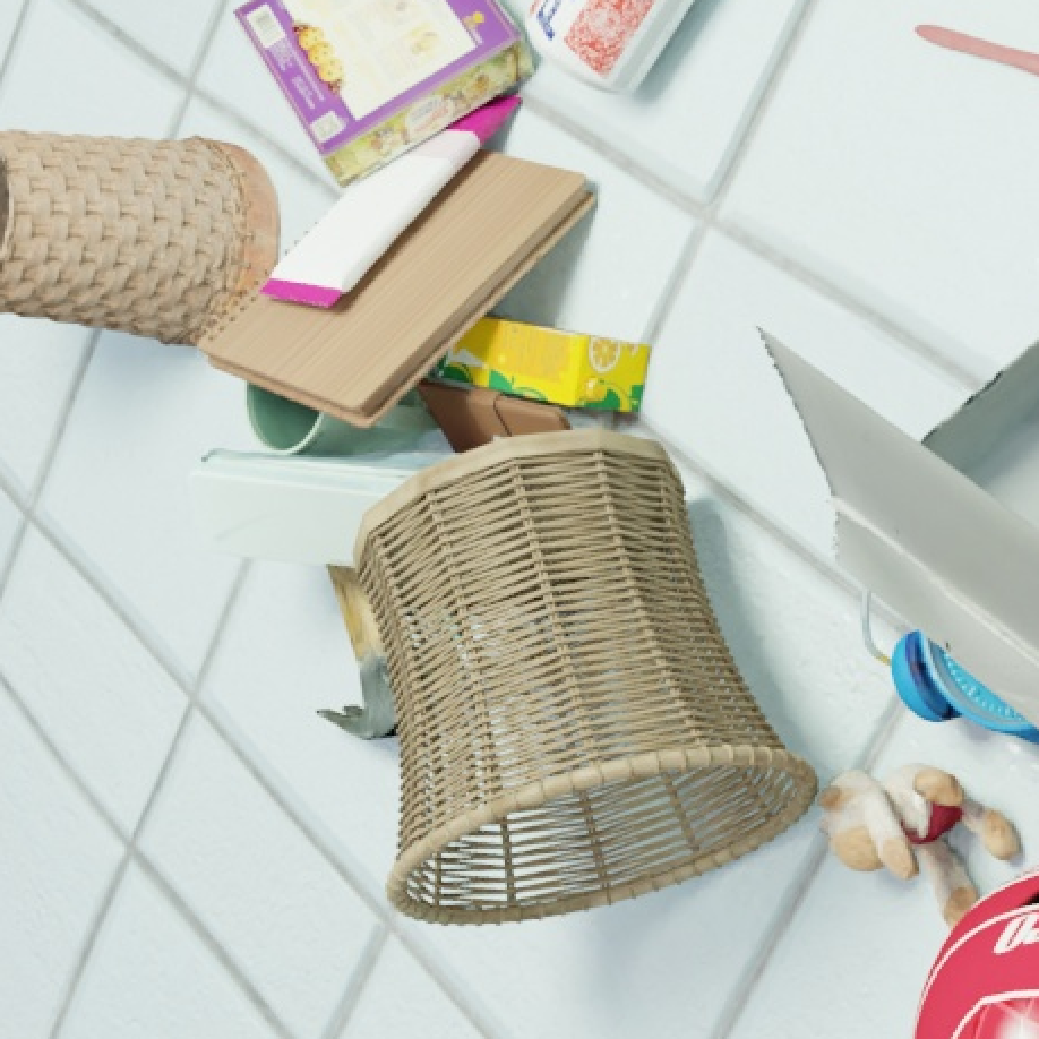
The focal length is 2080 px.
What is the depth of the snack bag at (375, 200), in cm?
128.3
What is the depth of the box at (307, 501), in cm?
126.4
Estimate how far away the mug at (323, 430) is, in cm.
130.9
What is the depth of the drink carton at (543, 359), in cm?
123.4
